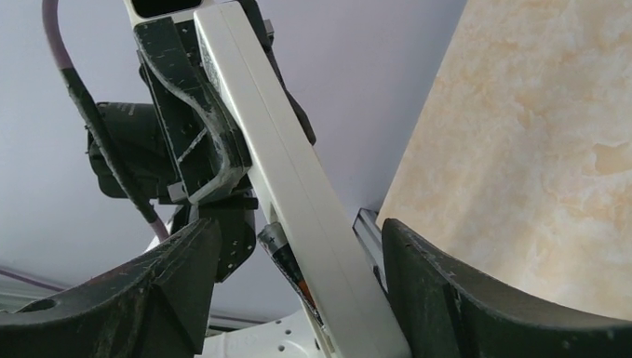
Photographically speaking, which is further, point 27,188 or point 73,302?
point 27,188

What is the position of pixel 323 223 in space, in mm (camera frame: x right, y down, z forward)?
(2, 14, 124)

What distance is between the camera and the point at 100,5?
1.784 ft

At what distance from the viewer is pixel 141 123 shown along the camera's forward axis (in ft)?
0.922

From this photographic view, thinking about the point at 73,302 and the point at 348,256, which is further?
the point at 348,256

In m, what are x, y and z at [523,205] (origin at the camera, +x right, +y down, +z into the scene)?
(0.217, 0.027, 0.423)

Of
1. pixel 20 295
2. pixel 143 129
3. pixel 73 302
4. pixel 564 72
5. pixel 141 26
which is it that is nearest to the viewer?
pixel 73 302

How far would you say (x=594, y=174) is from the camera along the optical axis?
14.10 inches

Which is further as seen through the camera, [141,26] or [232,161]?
[141,26]

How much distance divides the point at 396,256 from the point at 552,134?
0.362 m

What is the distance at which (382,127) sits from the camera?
71.0cm

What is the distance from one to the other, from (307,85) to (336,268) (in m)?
0.564

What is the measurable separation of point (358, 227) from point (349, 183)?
8.6 cm

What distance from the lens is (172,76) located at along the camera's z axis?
186 mm

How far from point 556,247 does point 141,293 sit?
0.396 m

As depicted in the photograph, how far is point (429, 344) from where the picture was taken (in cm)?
9.3

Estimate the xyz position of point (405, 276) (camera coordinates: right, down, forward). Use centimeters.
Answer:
(2.5, 2.7, 11.4)

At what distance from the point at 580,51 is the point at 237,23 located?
1.268 feet

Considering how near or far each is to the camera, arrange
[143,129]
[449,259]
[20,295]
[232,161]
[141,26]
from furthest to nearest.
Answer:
1. [20,295]
2. [143,129]
3. [141,26]
4. [232,161]
5. [449,259]

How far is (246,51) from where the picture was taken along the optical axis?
0.150 metres

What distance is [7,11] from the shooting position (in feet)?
1.713

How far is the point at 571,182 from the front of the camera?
1.236 feet

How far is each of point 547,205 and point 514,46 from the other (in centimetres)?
20.7
